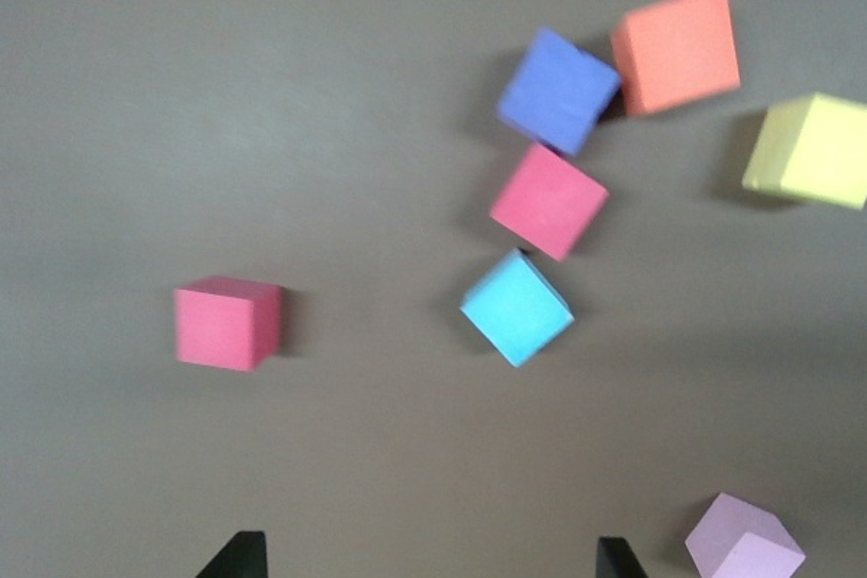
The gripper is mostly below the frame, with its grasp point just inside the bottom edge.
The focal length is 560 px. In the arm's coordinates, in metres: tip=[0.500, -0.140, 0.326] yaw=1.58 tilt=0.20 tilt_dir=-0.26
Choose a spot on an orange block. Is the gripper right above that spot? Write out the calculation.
Orange block: pixel (673, 47)
Where the gripper would land: (476, 319)
Error right in the image ≈ 0.133 m
Error up in the image ≈ 0.195 m
Image right, in the arm's axes = (cos(yaw), sin(yaw)) = (cos(1.58), sin(1.58)) = (-0.009, 1.000)
Image up, in the arm's axes = (-sin(yaw), cos(yaw)) = (-1.000, -0.009)
Move = error right × image right + error up × image up = 0.133 × (-0.009, 1.000) + 0.195 × (-1.000, -0.009) = (-0.196, 0.131) m
Goal = tip + move = (0.500, -0.140) + (-0.196, 0.131) = (0.304, -0.009) m
Distance to move = √((-0.196)² + 0.131²) = 0.236 m
Lined up (within 0.02 m)? 0.236 ≥ 0.02, so no
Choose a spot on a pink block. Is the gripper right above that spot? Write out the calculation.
Pink block: pixel (226, 317)
Where the gripper would land: (476, 319)
Error right in the image ≈ -0.191 m
Error up in the image ≈ 0.016 m
Image right, in the arm's axes = (cos(yaw), sin(yaw)) = (cos(1.58), sin(1.58)) = (-0.009, 1.000)
Image up, in the arm's axes = (-sin(yaw), cos(yaw)) = (-1.000, -0.009)
Move = error right × image right + error up × image up = -0.191 × (-0.009, 1.000) + 0.016 × (-1.000, -0.009) = (-0.014, -0.191) m
Goal = tip + move = (0.500, -0.140) + (-0.014, -0.191) = (0.486, -0.331) m
Distance to move = √((-0.014)² + (-0.191)²) = 0.192 m
Lined up (within 0.02 m)? 0.192 ≥ 0.02, so no
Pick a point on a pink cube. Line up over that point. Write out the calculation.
Pink cube: pixel (744, 554)
Where the gripper would land: (476, 319)
Error right in the image ≈ 0.228 m
Error up in the image ≈ -0.192 m
Image right, in the arm's axes = (cos(yaw), sin(yaw)) = (cos(1.58), sin(1.58)) = (-0.009, 1.000)
Image up, in the arm's axes = (-sin(yaw), cos(yaw)) = (-1.000, -0.009)
Move = error right × image right + error up × image up = 0.228 × (-0.009, 1.000) + (-0.192) × (-1.000, -0.009) = (0.190, 0.230) m
Goal = tip + move = (0.500, -0.140) + (0.190, 0.230) = (0.690, 0.090) m
Distance to move = √(0.190² + 0.230²) = 0.298 m
Lined up before the move (within 0.02 m)? 0.298 ≥ 0.02, so no
